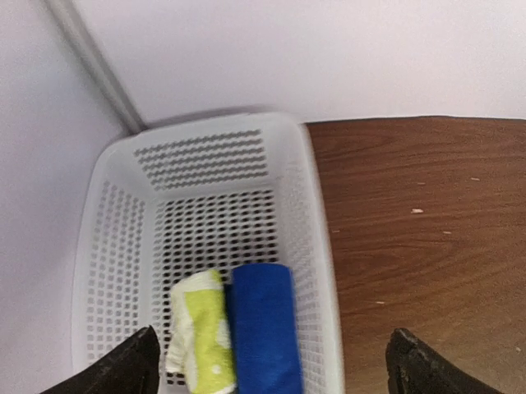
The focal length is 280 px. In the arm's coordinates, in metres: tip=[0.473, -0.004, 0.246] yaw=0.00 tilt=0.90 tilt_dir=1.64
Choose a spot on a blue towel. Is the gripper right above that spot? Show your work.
Blue towel: at (264, 330)
Where the gripper would land: (287, 341)
Gap right in the picture ~ -0.022 m
Gap up in the picture ~ 0.010 m
Picture right, in the arm's axes = (cos(yaw), sin(yaw)) = (cos(0.00), sin(0.00)) = (1.000, 0.000)
Picture up, in the arm's axes = (-sin(yaw), cos(yaw)) = (0.000, 1.000)
Move = gap right * picture right + gap up * picture up = -0.022 * (1.000, 0.000) + 0.010 * (0.000, 1.000) = (-0.022, 0.010) m
New position = tip + move = (0.473, -0.004) + (-0.022, 0.010) = (0.451, 0.006) m
Length of the move = sqrt((-0.022)**2 + 0.010**2) = 0.024 m
Lined up (within 0.02 m)? 0.024 >= 0.02, so no
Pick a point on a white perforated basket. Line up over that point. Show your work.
White perforated basket: at (219, 193)
Where the gripper would land: (287, 341)
Gap right in the picture ~ -0.095 m
Gap up in the picture ~ 0.197 m
Picture right, in the arm's axes = (cos(yaw), sin(yaw)) = (cos(0.00), sin(0.00)) = (1.000, 0.000)
Picture up, in the arm's axes = (-sin(yaw), cos(yaw)) = (0.000, 1.000)
Move = gap right * picture right + gap up * picture up = -0.095 * (1.000, 0.000) + 0.197 * (0.000, 1.000) = (-0.095, 0.197) m
New position = tip + move = (0.473, -0.004) + (-0.095, 0.197) = (0.378, 0.193) m
Length of the move = sqrt((-0.095)**2 + 0.197**2) = 0.219 m
Lined up before moving (within 0.02 m)? 0.219 >= 0.02, so no
